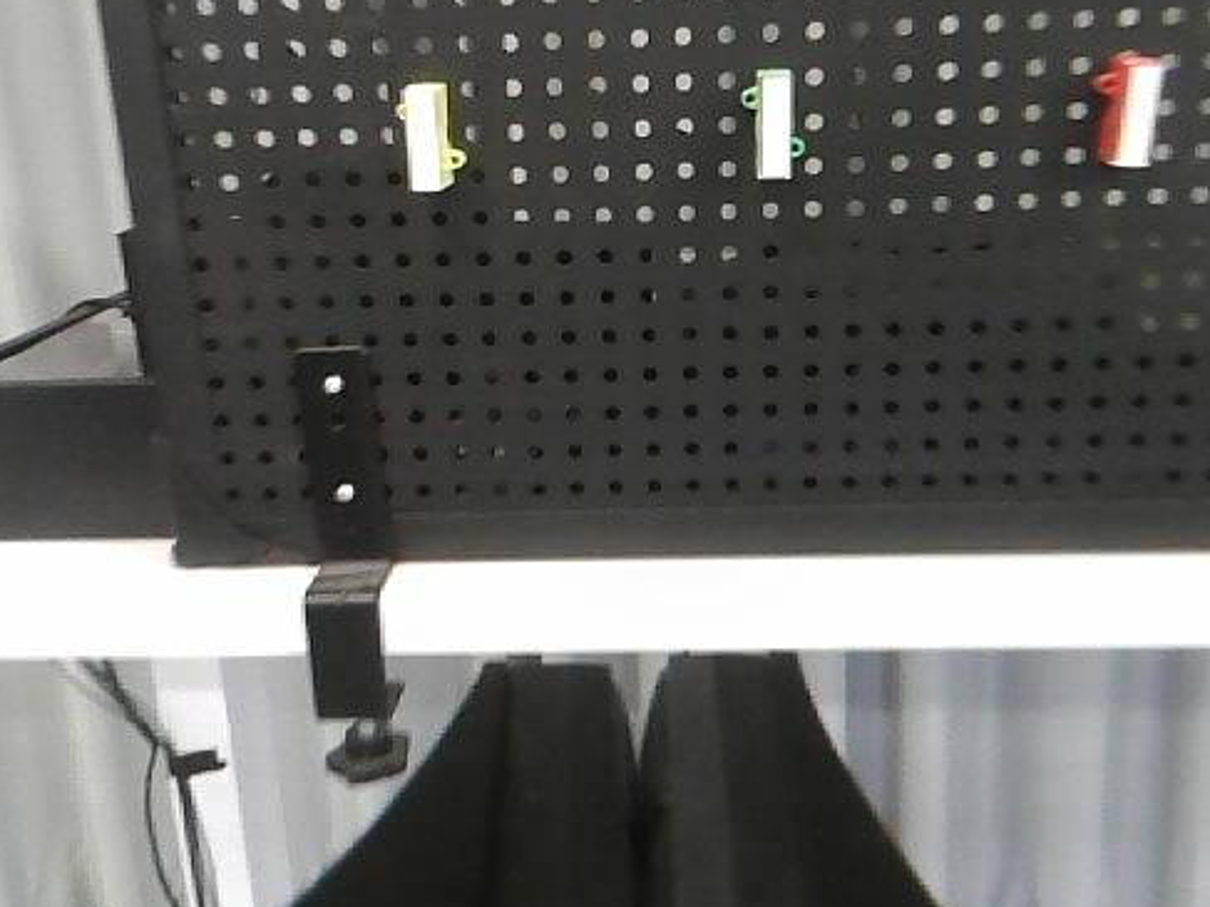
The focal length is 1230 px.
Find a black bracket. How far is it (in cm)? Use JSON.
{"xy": [334, 378], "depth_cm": 49.1}
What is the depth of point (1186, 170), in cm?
45.8
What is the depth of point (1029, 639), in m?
0.49
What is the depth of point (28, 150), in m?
1.23
